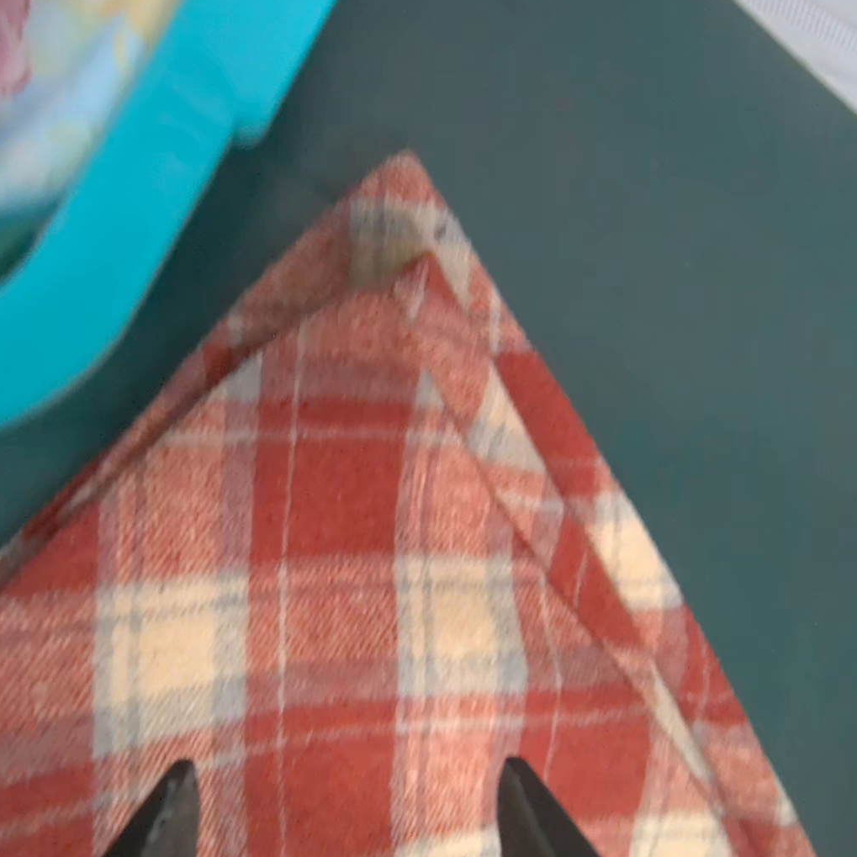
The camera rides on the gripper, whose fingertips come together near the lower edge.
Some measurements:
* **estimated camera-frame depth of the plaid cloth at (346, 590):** 19 centimeters
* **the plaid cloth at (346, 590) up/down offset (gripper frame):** 3 centimeters down
